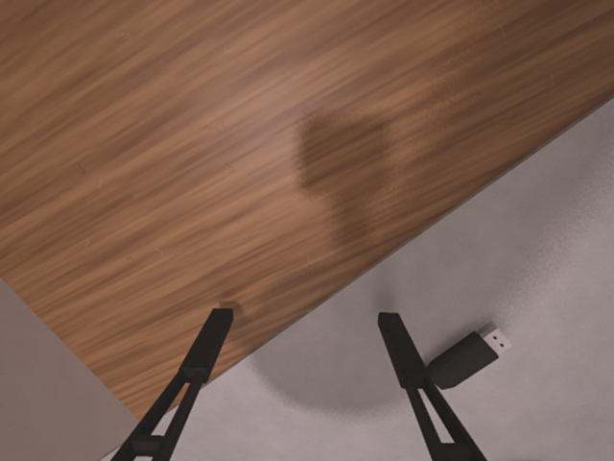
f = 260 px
vertical offset, wrist-cam image, gripper line to the plug at (467, 357)
Roughly is fine. Reply in plain English.
Answer: According to the wrist camera, the plug at (467, 357) sits relative to the claw's center line at 22 millimetres down.
Distance from the end of the fingers to the spot at (114, 51), please. Roughly is fine. Reply in plain English.
Answer: Measured at the fingertips, my distance to the spot at (114, 51) is 133 millimetres.
how much sideways and how much vertical for the gripper to target the spot at (386, 58)
Roughly is fine. Reply in plain English.
Answer: The horizontal and vertical correction to target the spot at (386, 58) is 31 millimetres right and 109 millimetres up.
How far in the gripper's pointing direction does the spot at (372, 86) lie beyond the fingertips? Roughly is fine. Reply in plain English.
Answer: The spot at (372, 86) lies ahead of the gripper tips, along the gripper axis, by 10 millimetres.
If we only count the gripper's forward direction, how far is the spot at (386, 58) from the fingertips? Roughly is fine. Reply in plain English.
Answer: Measured along the approach axis, the fingertips are short of the spot at (386, 58) by 10 millimetres.
Is the plug at (467, 357) left or right of the gripper, and by how much? Roughly is fine. Reply in plain English.
Answer: Taken left-right from the claw, the plug at (467, 357) is located 80 millimetres right.
